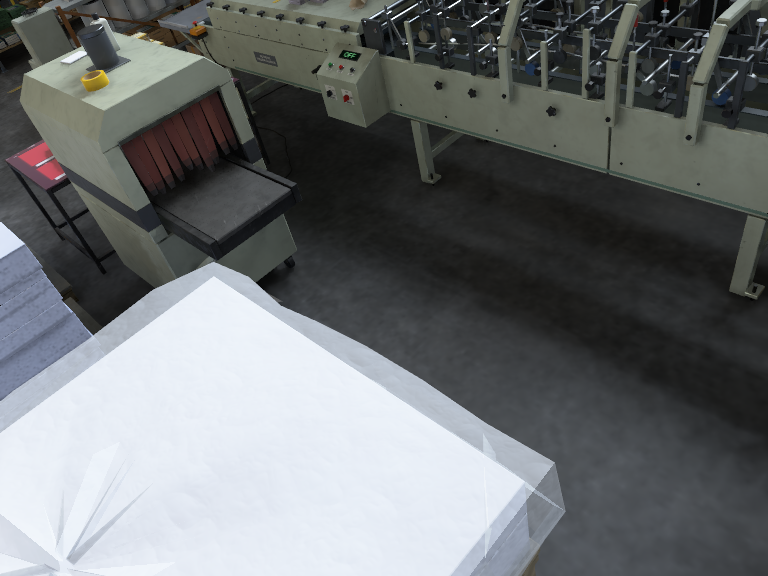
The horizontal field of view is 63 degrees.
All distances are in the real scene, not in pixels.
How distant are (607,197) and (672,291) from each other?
79.9cm

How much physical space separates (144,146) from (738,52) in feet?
8.69

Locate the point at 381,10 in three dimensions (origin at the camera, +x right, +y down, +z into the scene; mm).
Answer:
(-14, -1601, 3580)

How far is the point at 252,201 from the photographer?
280.0 centimetres

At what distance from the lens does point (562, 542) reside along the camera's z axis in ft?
7.20

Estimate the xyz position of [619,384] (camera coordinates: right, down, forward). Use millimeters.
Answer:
(992, 406, 2614)

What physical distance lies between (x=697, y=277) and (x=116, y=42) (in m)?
2.99

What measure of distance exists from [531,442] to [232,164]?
192.0cm

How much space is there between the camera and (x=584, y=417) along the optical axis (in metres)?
2.53

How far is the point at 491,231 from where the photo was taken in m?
3.50

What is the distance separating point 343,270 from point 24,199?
3.04 meters

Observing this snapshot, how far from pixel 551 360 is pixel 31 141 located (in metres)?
5.26

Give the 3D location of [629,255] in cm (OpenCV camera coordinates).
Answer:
(124.5, -16.5, 314.8)

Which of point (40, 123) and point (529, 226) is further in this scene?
point (529, 226)

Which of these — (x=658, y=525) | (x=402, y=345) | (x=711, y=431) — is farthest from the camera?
(x=402, y=345)

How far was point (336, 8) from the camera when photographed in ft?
12.73

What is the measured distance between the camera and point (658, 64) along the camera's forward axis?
2856mm

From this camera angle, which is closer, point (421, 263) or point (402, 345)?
point (402, 345)

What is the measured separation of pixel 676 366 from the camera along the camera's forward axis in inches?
103.22

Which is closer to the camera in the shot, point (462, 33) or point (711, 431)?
point (711, 431)

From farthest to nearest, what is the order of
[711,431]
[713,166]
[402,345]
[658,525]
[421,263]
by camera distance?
[421,263] → [402,345] → [713,166] → [711,431] → [658,525]

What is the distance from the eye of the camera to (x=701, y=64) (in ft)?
7.63

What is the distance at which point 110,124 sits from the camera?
2.53m
